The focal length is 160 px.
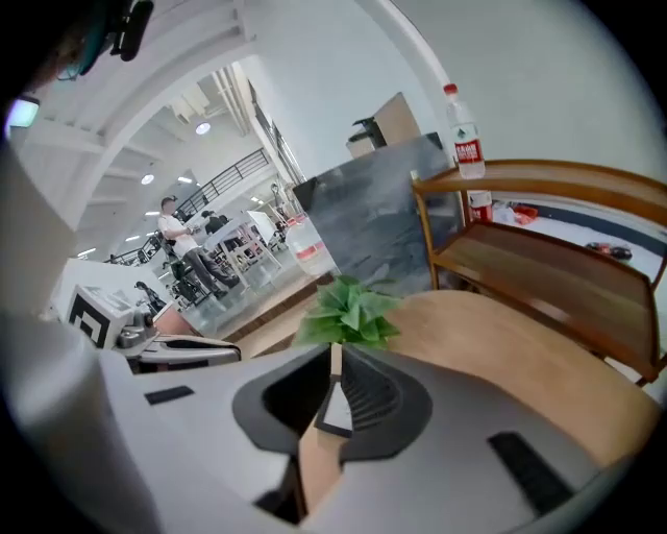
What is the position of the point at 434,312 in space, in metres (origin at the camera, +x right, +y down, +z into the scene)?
(0.222, 0.106, 0.318)

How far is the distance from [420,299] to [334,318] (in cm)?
25.1

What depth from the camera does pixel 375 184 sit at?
377 millimetres

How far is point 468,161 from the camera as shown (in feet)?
0.878

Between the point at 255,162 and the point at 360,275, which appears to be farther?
the point at 255,162

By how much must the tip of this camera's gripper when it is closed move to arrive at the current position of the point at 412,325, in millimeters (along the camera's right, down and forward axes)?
(176, 81, 214)

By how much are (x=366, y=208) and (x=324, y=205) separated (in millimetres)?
110

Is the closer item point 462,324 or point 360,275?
point 462,324

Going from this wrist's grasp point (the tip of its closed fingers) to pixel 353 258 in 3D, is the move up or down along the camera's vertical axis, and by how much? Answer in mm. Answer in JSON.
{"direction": "up", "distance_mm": 74}

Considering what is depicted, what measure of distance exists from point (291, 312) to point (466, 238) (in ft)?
4.420

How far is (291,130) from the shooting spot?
169.1 cm

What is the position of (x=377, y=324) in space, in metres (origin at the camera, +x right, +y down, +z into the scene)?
(0.059, 0.085, 0.215)

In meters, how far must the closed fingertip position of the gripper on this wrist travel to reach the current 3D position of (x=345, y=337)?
0.127

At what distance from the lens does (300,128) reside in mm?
1415

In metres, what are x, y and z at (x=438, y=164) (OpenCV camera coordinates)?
(0.333, -0.333, 0.411)

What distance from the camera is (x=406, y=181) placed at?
0.399 meters

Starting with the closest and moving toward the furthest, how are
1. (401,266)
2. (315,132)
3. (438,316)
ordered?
(438,316)
(401,266)
(315,132)

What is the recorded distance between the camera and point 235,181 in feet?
17.590

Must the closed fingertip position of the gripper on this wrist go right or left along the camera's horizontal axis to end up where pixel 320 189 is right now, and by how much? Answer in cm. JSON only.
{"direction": "left", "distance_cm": 3.0}

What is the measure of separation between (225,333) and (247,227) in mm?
1197

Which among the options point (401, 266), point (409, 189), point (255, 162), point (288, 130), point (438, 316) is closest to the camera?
point (438, 316)

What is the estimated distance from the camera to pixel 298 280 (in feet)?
5.075

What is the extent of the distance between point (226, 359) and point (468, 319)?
424 millimetres

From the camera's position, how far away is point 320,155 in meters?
1.468

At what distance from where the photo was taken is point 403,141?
0.362 meters

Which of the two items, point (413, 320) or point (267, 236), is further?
point (267, 236)

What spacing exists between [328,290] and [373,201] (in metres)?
0.261
